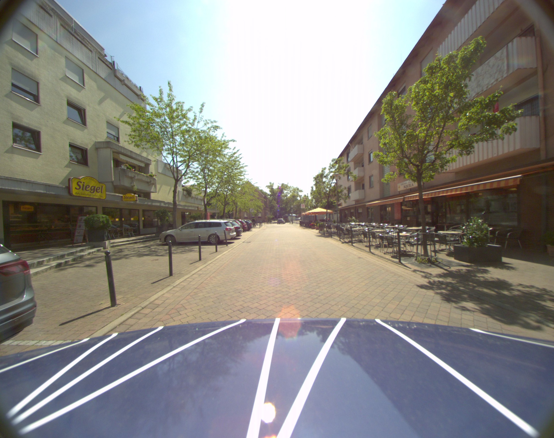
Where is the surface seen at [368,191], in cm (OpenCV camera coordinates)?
(1075, -359, 2321)

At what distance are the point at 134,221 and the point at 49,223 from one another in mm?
6333

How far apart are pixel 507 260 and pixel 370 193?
55.3 feet

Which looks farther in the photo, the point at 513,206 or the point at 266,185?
the point at 266,185

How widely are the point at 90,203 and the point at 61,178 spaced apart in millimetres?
2232

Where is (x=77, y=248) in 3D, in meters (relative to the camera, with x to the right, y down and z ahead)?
(-10.35, 1.40, 10.04)

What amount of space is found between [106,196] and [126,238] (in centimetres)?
384

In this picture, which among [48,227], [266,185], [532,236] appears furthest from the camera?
[266,185]

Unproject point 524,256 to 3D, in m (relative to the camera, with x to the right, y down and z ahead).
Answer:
(8.68, 1.23, 6.86)

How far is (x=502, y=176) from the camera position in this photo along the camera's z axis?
7.38 meters

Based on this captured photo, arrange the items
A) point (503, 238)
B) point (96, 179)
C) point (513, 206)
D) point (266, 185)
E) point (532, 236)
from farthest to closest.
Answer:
1. point (266, 185)
2. point (96, 179)
3. point (513, 206)
4. point (503, 238)
5. point (532, 236)

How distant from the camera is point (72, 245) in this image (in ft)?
37.9

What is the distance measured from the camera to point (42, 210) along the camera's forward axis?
1474cm

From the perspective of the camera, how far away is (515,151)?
694 cm

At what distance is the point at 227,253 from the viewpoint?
924 centimetres

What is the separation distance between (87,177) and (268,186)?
5992 centimetres

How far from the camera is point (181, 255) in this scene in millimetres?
8870

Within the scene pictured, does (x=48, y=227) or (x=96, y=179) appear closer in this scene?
(x=96, y=179)

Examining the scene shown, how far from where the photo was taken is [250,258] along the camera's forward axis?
8.12m

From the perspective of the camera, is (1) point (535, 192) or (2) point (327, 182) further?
(2) point (327, 182)

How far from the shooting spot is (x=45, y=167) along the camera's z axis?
11.0 m

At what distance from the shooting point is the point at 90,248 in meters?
10.1

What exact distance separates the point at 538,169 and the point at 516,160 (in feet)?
5.59
